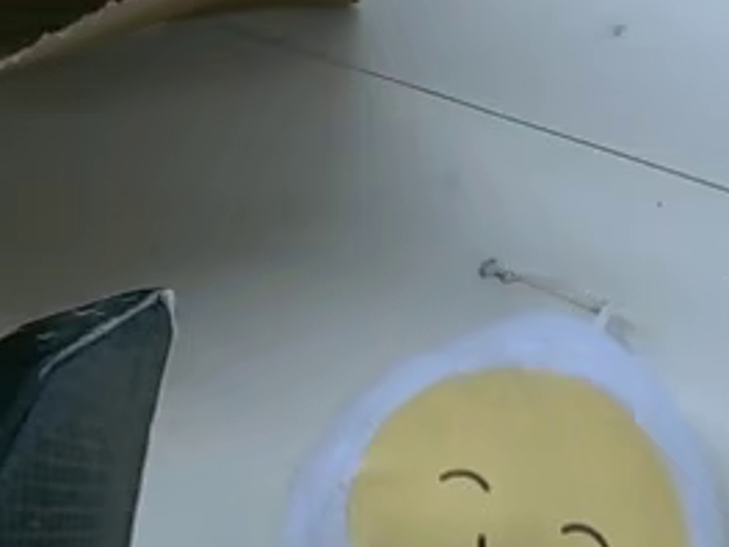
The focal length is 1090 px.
| the point at (305, 542) camera depth | 153mm |
| estimated depth of the point at (592, 100) | 266mm |
| the point at (271, 87) distance from viewpoint | 274mm |
| distance from camera to the point at (542, 78) | 273mm |
| nearer the camera, the point at (473, 67) or the point at (611, 545) | the point at (611, 545) |
| the point at (128, 424) distance to camera | 94mm |
